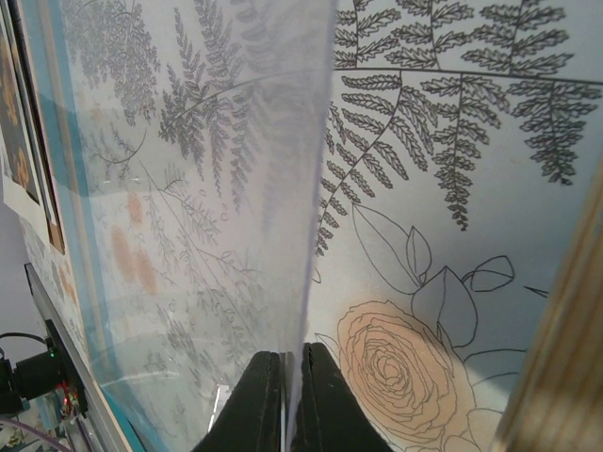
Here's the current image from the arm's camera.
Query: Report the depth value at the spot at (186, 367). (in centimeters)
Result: 21.9
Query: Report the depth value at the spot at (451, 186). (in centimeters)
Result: 8.2
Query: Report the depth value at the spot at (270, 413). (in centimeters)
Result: 6.7
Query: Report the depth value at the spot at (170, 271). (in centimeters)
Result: 20.4
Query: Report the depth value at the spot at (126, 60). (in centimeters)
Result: 18.4
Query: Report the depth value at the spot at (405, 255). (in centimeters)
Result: 9.4
